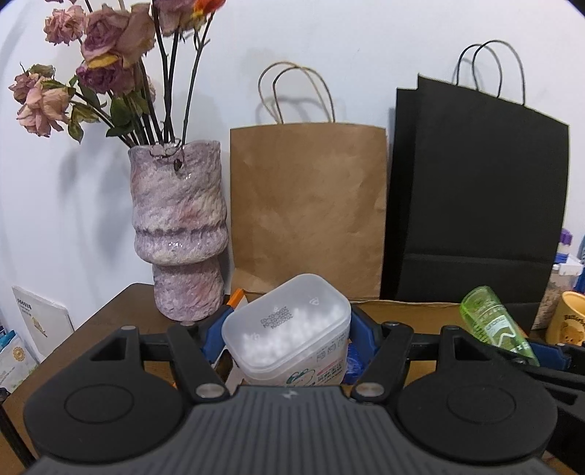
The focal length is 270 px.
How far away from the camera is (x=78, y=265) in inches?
19.92

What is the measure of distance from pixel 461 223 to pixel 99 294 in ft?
2.326

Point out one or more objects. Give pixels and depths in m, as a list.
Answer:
- brown paper bag [310, 212]: 0.329 m

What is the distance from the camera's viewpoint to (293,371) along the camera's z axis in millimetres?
109

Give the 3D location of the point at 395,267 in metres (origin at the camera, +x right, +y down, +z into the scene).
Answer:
(0.123, 0.028, 0.305)

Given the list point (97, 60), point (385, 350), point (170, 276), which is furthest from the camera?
point (170, 276)

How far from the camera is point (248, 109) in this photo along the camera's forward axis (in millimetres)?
359

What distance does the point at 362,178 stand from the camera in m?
0.313

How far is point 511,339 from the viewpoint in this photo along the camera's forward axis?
0.405ft

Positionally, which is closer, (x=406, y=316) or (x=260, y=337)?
(x=260, y=337)

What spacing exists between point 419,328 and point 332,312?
9.12 inches

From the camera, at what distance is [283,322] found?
0.121m

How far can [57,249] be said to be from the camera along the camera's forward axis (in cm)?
50.2

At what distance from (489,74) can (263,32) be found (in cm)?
36.1

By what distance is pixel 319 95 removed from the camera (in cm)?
34.1

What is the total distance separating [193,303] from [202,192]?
152mm

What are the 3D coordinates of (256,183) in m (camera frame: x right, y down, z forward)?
(-0.045, -0.078, 0.345)

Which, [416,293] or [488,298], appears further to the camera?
[416,293]
